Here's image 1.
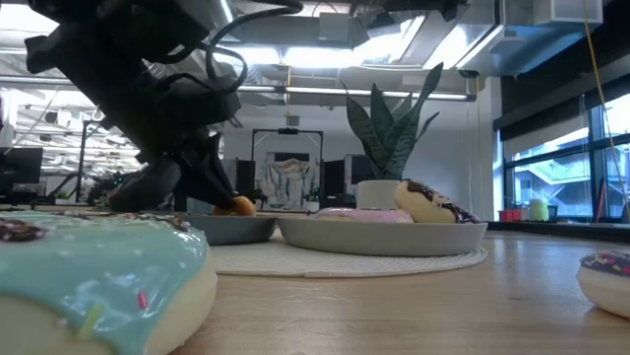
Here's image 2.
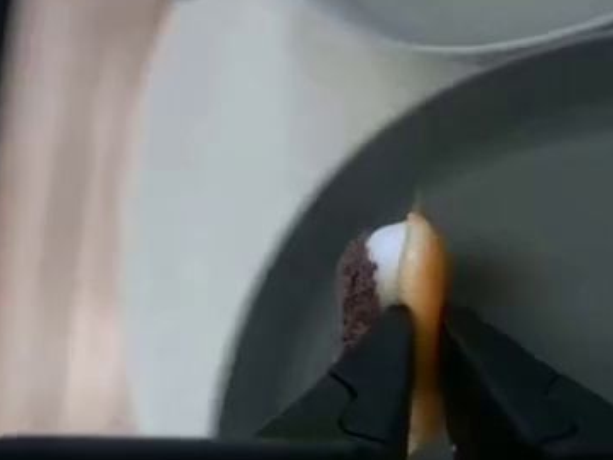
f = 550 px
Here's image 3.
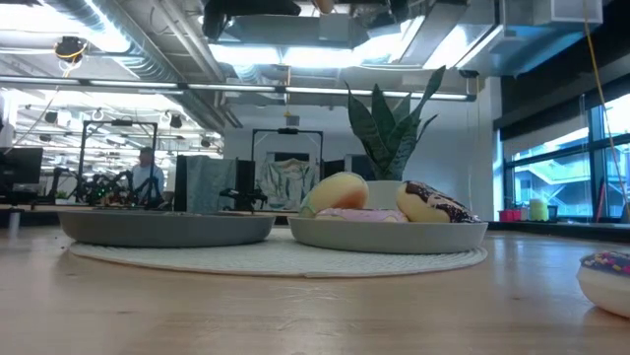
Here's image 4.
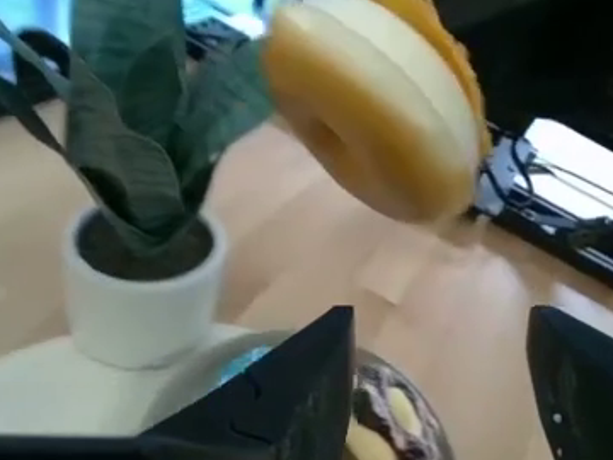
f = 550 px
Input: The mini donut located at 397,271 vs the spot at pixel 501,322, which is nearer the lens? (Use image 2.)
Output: mini donut located at 397,271
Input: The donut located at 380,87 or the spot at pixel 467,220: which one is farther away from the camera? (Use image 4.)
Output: spot at pixel 467,220
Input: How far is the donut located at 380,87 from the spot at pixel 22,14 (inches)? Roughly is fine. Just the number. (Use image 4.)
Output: 116
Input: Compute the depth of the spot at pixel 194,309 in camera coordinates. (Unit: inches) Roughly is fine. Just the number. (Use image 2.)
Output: 9
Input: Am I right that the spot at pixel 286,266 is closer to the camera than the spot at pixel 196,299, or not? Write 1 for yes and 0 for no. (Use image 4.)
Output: 0
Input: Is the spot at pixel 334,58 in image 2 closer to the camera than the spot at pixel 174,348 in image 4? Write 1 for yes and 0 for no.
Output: 1
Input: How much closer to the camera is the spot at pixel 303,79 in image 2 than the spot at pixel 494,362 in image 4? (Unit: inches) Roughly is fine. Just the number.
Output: 9
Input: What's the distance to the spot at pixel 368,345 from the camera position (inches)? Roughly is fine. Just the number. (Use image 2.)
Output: 3
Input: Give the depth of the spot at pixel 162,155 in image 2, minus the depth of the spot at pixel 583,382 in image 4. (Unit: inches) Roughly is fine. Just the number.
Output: 7
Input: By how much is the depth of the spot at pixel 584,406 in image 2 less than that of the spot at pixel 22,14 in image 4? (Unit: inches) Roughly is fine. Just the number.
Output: 99
